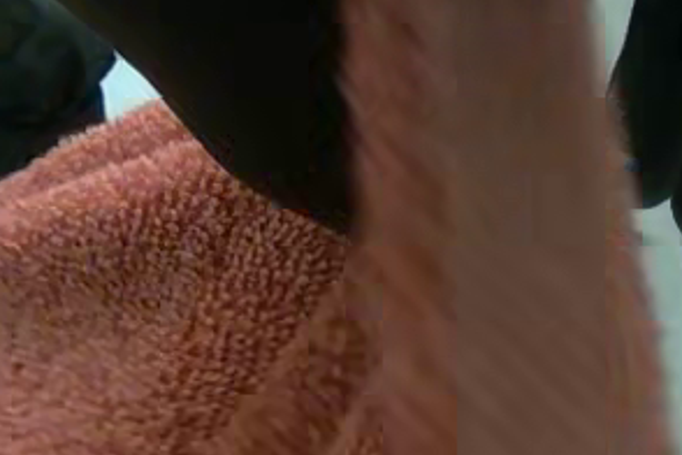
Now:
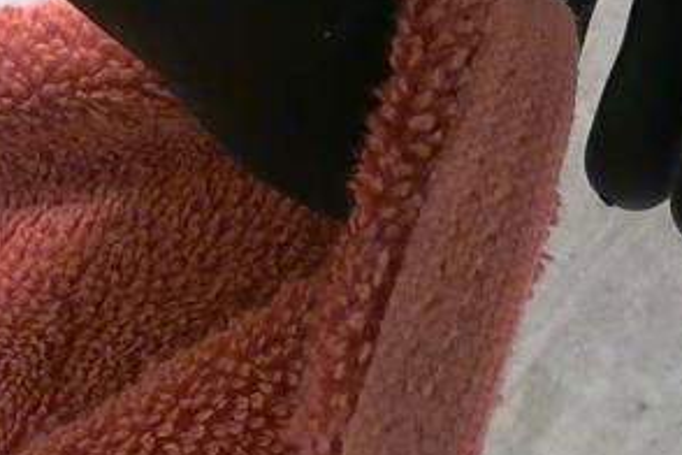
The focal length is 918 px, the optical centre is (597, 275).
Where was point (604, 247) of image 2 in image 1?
out of view
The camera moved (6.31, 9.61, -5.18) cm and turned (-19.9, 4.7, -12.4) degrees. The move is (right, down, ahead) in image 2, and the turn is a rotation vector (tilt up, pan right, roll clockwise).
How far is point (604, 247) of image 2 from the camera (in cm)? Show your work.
Same point in image 1: out of view, so can't triangulate
Depth ~ 71.0 cm
